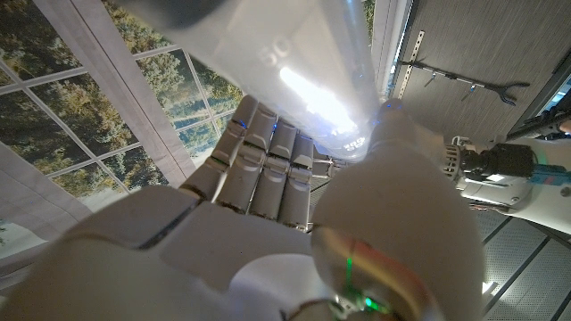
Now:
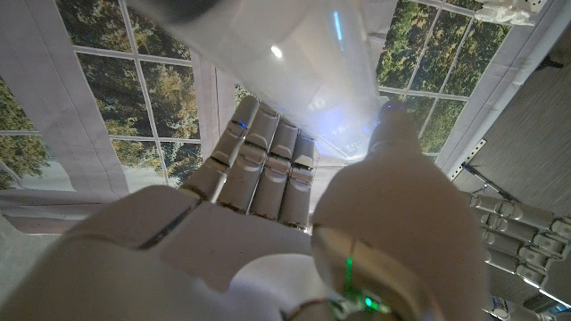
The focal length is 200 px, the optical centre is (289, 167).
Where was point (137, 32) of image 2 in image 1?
[7, 58]
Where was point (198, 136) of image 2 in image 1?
[135, 139]
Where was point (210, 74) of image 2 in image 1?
[111, 72]
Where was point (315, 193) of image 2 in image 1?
hidden
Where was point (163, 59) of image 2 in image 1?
[53, 76]
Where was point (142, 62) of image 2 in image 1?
[32, 89]
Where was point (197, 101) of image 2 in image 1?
[114, 105]
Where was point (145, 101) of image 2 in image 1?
[61, 126]
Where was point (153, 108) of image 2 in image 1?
[74, 130]
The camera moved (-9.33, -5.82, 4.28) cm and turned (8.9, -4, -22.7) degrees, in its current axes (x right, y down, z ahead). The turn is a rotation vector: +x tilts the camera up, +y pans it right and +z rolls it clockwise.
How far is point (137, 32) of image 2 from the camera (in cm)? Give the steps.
Match in image 1: (7, 58)
Lens distortion: small, but non-square pixels can throw off triangulation
Depth ~ 42.3 cm
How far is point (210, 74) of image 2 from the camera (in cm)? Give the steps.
Match in image 1: (111, 72)
Lens distortion: small, but non-square pixels can throw off triangulation
Depth ~ 49.2 cm
